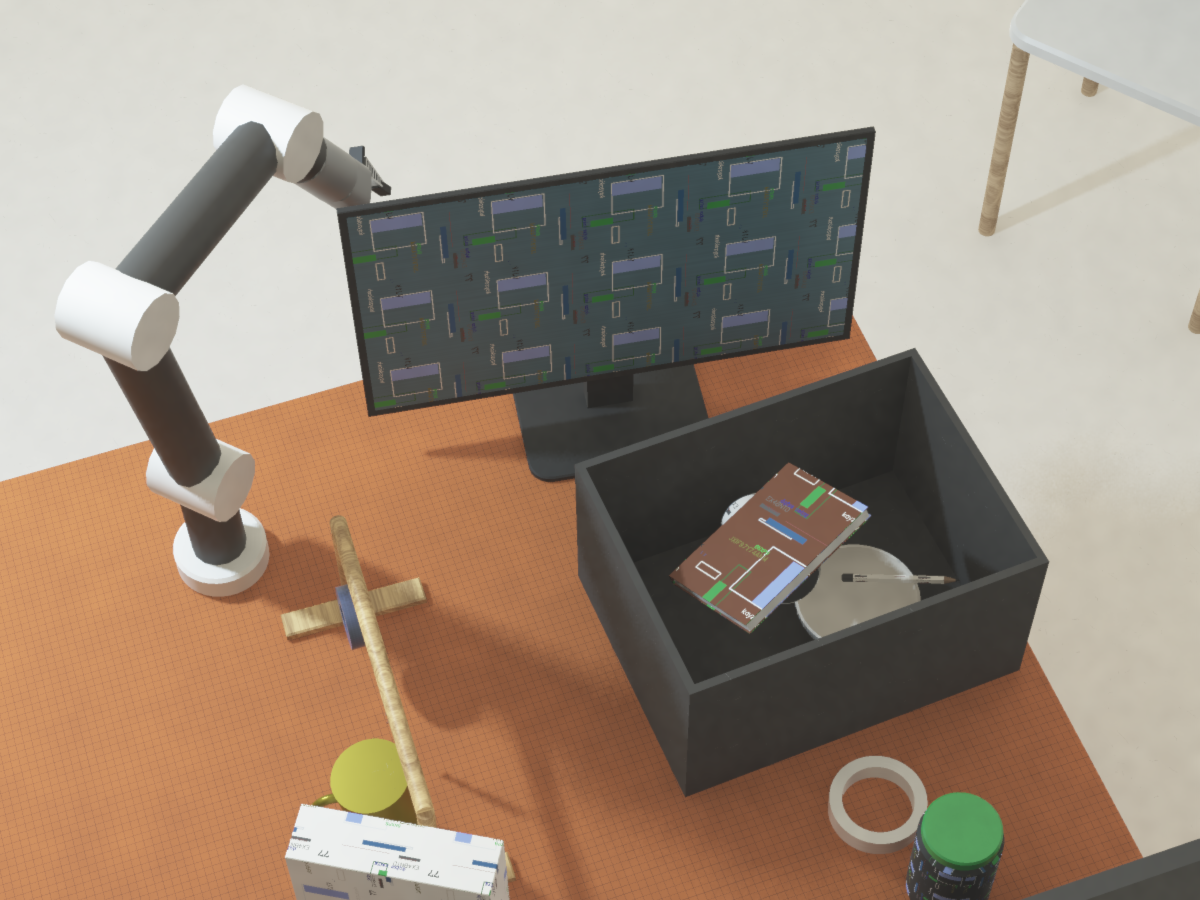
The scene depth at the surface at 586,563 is 2.54 meters.
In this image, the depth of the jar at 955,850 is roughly 2.25 meters.
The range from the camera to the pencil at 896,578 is 2.53 meters.
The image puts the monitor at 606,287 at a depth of 2.54 meters.
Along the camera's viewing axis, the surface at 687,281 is 2.56 meters out.
